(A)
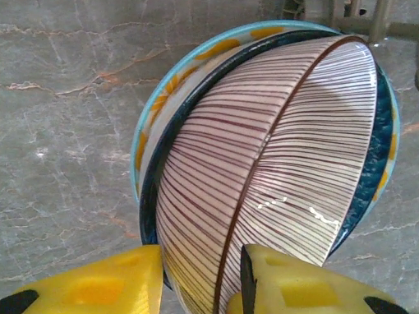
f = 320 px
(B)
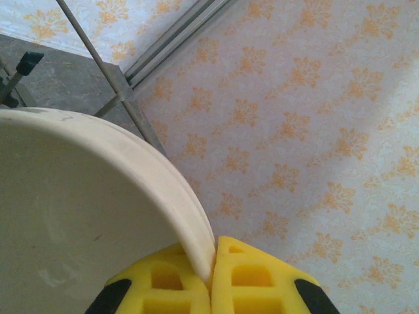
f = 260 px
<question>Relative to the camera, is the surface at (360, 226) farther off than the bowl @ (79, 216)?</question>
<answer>yes</answer>
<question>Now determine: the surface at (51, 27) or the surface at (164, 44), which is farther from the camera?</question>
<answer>the surface at (164, 44)</answer>
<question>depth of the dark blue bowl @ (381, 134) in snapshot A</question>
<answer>14.7 cm</answer>
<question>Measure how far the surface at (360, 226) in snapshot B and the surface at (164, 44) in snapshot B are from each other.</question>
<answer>48.8 cm</answer>
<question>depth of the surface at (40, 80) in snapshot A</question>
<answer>15.8 cm</answer>
